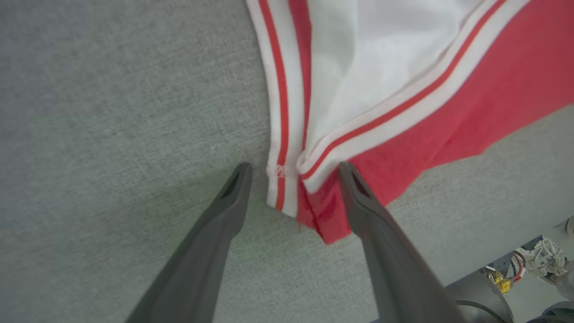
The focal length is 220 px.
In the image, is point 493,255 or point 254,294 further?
point 493,255

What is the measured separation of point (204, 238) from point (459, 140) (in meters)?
0.136

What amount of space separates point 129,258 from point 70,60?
96 millimetres

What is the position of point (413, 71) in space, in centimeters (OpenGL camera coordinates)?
(5.9, 3.9, -10.2)

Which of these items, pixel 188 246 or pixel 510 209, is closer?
pixel 188 246

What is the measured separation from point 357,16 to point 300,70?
0.104ft

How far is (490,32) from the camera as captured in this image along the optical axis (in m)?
0.098

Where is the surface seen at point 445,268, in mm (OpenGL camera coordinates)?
(124, -90, -167)

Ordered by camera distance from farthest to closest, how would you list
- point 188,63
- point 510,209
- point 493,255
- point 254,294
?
1. point 493,255
2. point 510,209
3. point 254,294
4. point 188,63

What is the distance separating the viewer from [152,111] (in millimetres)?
93

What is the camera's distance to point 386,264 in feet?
0.204

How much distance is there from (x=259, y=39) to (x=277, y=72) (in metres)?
0.015

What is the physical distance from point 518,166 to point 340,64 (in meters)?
0.148

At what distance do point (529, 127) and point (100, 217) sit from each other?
0.251 metres

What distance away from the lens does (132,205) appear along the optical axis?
10.3 cm

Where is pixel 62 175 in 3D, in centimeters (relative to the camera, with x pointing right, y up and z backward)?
(-10.1, -0.9, -9.4)

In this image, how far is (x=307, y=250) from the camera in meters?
0.130

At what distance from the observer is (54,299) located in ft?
0.366

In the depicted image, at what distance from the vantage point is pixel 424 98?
101mm

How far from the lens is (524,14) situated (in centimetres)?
10.1

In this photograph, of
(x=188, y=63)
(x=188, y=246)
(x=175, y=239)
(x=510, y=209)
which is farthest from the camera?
(x=510, y=209)

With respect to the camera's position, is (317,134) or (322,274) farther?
(322,274)

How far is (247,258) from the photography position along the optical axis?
0.405 ft
